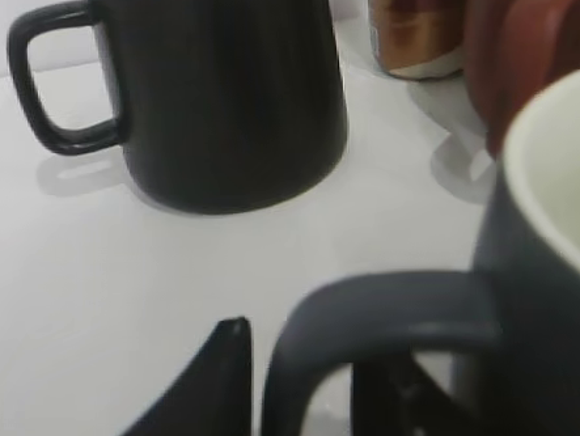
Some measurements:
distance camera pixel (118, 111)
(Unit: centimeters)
22.7 cm.
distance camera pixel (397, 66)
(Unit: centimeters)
30.2 cm.
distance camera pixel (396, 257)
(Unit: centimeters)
19.9 cm.
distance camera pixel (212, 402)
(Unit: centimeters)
8.8 cm.
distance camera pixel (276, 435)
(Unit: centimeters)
10.1 cm.
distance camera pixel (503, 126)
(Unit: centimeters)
19.9 cm.
